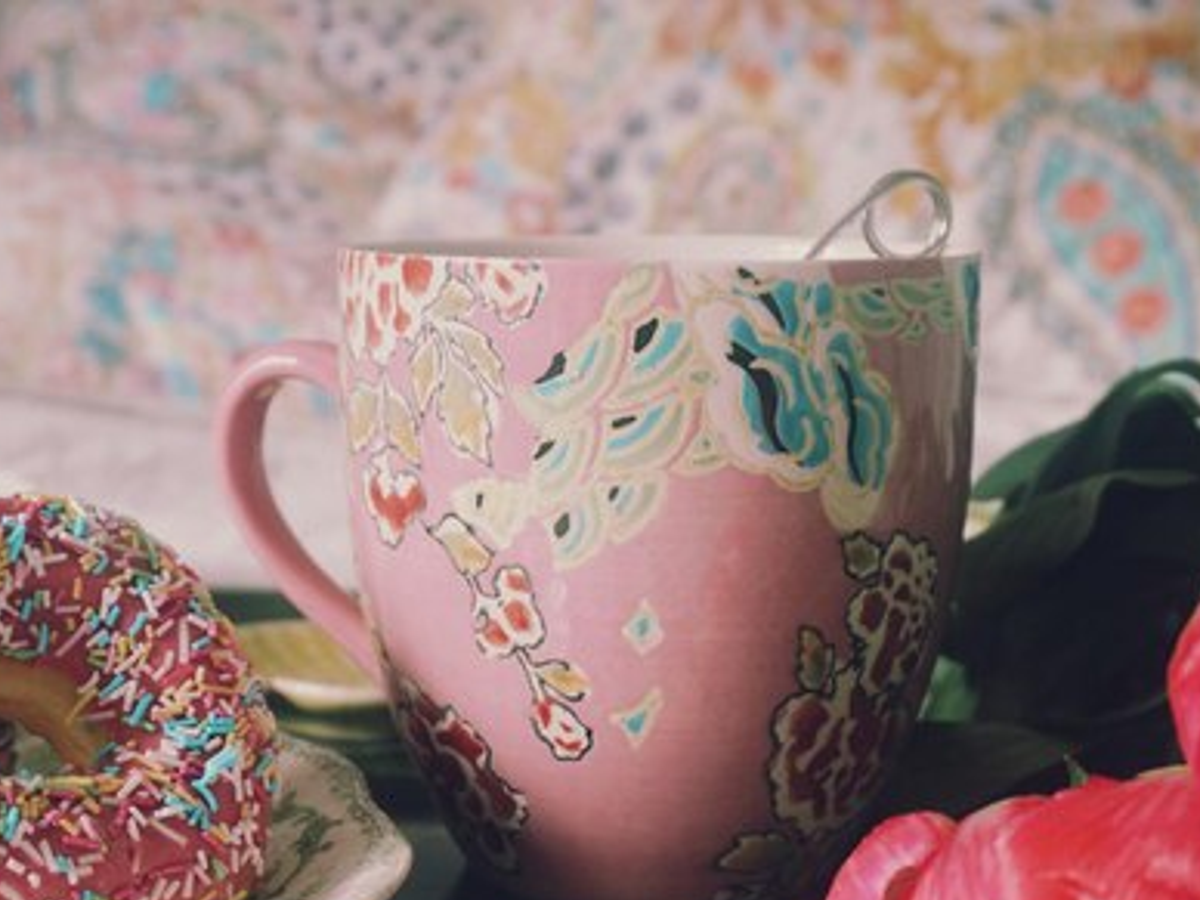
Estimate depth: the pink floral mug. Measure in millimetres. No need to be exact. Reply in plain English.
Relative to the camera, the pink floral mug sits at a depth of 460mm.

